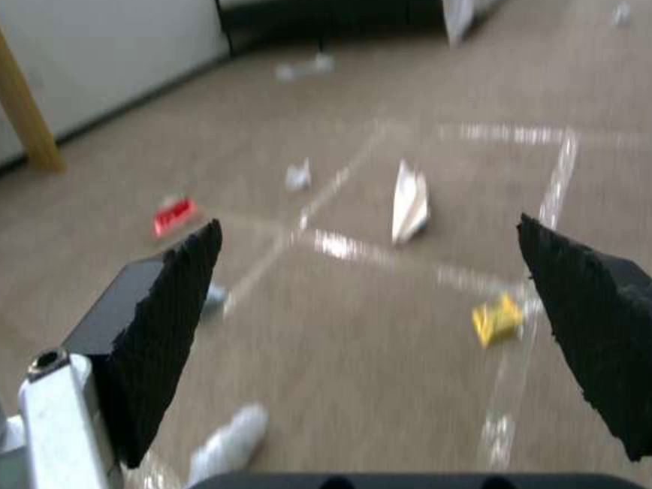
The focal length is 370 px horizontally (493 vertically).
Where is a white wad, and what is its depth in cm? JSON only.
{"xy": [410, 215], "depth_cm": 92.9}
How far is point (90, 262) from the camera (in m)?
1.156
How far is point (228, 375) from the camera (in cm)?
72.6
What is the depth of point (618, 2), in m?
2.038
